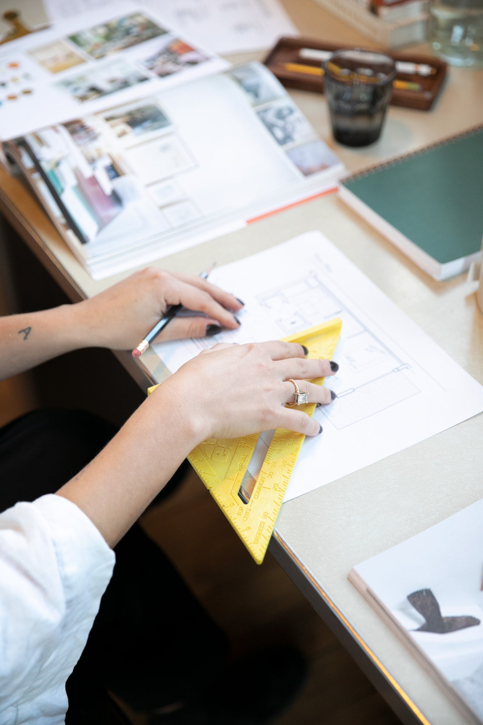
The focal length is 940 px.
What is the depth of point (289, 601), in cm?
133.8
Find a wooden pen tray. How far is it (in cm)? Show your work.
Position in the image: (317, 81)
Edge pixels: (266, 56), (440, 85)
Apparent size = sqrt((440 - 266)^2 + (85 - 56)^2) = 176 px
Real size ≈ 23.5 cm
Distance = focal length * real size / apparent size = 940 * 23.5 / 176 = 125.5 cm
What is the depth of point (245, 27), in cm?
135.6
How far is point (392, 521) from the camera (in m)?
0.868
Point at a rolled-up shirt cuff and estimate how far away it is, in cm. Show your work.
Position in the image: (77, 553)
Edge pixels: (56, 494), (96, 611)
Apparent size = sqrt((96 - 56)^2 + (611 - 494)^2) = 124 px
Real size ≈ 10.9 cm
Distance = focal length * real size / apparent size = 940 * 10.9 / 124 = 82.6 cm
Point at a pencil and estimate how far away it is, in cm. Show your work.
Position in the image: (320, 73)
Edge pixels: (284, 66), (421, 87)
Apparent size = sqrt((421 - 284)^2 + (87 - 66)^2) = 139 px
Real size ≈ 18.6 cm
Distance = focal length * real size / apparent size = 940 * 18.6 / 139 = 125.8 cm
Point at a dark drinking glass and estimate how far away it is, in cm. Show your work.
Position in the image: (358, 94)
Edge pixels: (355, 145), (361, 50)
Apparent size = sqrt((361 - 355)^2 + (145 - 50)^2) = 95 px
Real size ≈ 11.7 cm
Distance = focal length * real size / apparent size = 940 * 11.7 / 95 = 115.8 cm
